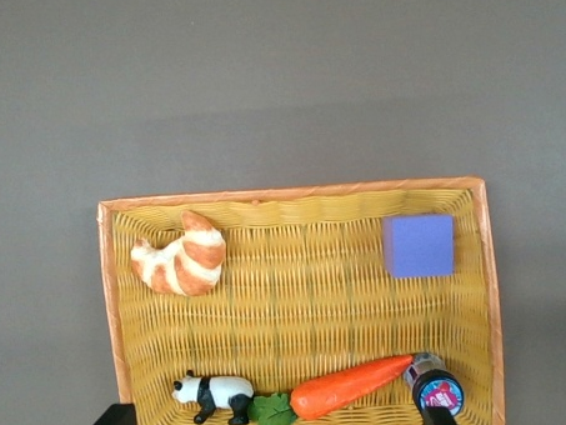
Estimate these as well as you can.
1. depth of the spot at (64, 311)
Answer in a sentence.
In camera coordinates, the spot at (64, 311) has a depth of 57.2 cm.
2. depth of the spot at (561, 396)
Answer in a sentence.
In camera coordinates, the spot at (561, 396) has a depth of 52.6 cm.
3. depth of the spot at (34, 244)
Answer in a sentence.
In camera coordinates, the spot at (34, 244) has a depth of 57.6 cm.
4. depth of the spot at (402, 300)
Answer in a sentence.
In camera coordinates, the spot at (402, 300) has a depth of 53.6 cm.
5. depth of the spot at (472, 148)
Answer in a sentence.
In camera coordinates, the spot at (472, 148) has a depth of 54.0 cm.
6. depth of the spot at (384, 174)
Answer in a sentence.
In camera coordinates, the spot at (384, 174) has a depth of 54.7 cm.
